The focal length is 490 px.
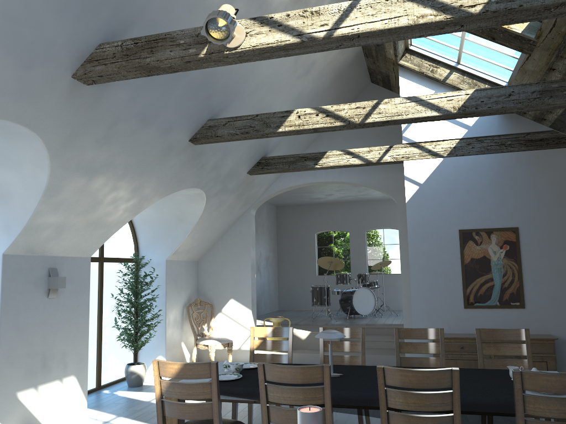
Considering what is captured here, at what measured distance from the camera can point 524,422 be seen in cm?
270

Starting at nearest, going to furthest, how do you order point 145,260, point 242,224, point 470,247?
point 470,247 < point 145,260 < point 242,224

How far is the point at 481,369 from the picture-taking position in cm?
401

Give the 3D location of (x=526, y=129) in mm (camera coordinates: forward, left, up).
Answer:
(6513, -3235, 1098)

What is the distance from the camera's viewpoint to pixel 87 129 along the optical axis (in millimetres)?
4311

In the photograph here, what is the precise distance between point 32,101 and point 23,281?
218cm

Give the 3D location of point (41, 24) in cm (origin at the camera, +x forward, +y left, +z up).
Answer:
(325, 160, 125)

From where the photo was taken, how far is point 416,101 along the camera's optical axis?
499 cm

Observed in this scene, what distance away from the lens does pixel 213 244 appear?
8.86 m

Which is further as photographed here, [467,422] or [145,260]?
[145,260]

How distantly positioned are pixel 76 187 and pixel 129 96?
112cm

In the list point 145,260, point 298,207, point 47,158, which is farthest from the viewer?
point 298,207

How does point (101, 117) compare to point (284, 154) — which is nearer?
point (101, 117)

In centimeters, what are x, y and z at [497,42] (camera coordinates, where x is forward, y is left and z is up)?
(505, -221, 175)

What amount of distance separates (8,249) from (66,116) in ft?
5.37

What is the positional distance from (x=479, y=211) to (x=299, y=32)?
4302 mm

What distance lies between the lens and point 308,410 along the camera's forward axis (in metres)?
1.65

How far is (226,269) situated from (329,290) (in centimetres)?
330

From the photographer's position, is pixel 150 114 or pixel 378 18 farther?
pixel 150 114

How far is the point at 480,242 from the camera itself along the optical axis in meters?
6.51

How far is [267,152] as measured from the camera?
297 inches

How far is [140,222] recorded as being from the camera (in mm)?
7814

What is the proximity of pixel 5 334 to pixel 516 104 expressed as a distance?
5.42m
